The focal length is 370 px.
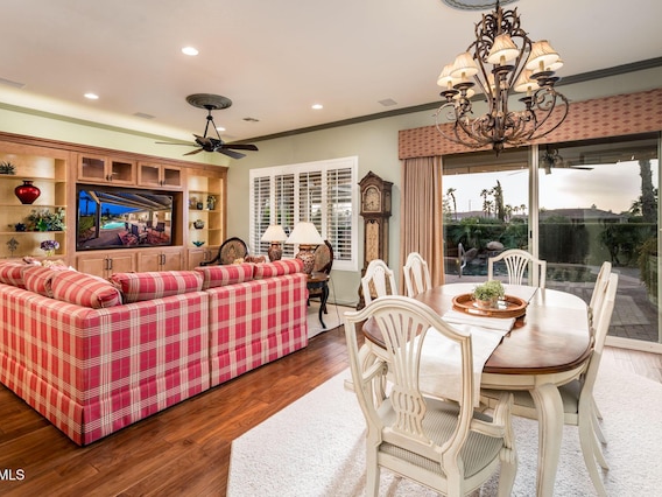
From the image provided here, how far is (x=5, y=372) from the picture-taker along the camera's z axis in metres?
2.79

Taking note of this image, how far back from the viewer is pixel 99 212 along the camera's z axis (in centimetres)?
559

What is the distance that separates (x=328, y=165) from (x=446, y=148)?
75.7 inches

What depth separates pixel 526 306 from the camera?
2.29 m

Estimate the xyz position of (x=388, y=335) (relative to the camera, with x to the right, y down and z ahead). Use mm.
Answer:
(208, 316, 1364)

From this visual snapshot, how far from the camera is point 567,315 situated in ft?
7.47

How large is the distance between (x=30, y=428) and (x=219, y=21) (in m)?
3.19

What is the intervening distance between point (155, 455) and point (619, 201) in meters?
4.85

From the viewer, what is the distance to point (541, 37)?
3.32 metres

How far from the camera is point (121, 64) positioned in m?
3.70

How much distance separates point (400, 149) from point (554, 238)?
2193mm

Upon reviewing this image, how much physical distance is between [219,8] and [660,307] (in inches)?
194

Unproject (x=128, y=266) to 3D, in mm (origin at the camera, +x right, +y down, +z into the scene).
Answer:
(-3281, 292, 5885)

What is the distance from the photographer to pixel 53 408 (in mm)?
2301

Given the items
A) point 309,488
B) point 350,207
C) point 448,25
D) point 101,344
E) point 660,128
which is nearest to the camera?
point 309,488

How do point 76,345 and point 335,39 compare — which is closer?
point 76,345

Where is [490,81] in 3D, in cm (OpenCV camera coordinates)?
(105, -111, 251)

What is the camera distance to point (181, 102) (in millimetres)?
4898

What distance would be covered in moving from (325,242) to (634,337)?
377cm

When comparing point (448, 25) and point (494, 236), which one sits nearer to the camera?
point (448, 25)

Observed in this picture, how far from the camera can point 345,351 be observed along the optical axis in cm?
380

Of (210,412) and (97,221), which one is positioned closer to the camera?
(210,412)

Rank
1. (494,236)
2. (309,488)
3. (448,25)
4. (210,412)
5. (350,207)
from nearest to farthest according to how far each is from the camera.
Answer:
(309,488) < (210,412) < (448,25) < (494,236) < (350,207)
